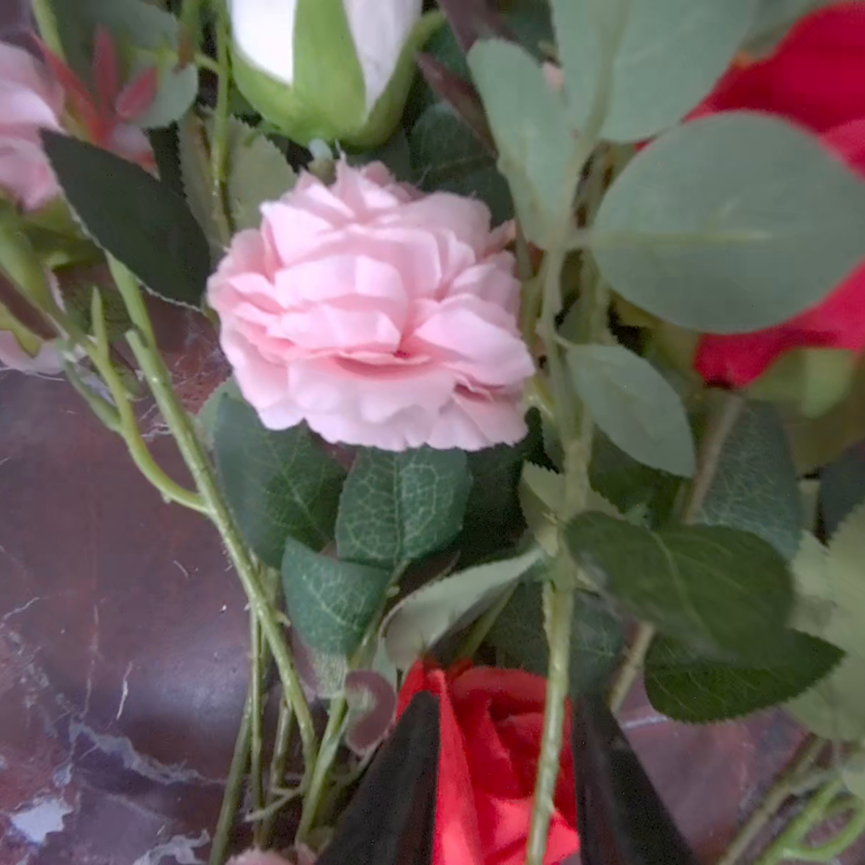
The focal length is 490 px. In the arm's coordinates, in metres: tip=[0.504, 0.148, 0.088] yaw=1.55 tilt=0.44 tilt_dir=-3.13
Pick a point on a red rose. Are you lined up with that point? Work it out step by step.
Red rose: at (494, 748)
Spot straight below the gripper: (497, 602)
Gap right in the picture: about 0.000 m
Gap up in the picture: about -0.027 m
Picture right, in the arm's axes = (cos(yaw), sin(yaw)) = (cos(1.55), sin(1.55)) = (0.021, 1.000)
Picture up, in the arm's axes = (-sin(yaw), cos(yaw)) = (-1.000, 0.021)
Move = gap right * picture right + gap up * picture up = 0.000 * (0.021, 1.000) + (-0.027) * (-1.000, 0.021) = (0.027, -0.001) m
Goal = tip + move = (0.504, 0.148) + (0.027, -0.001) = (0.531, 0.147) m
Distance to move = sqrt(0.027^2 + (-0.001)^2) = 0.027 m
Lined up (within 0.02 m)? 0.027 >= 0.02, so no
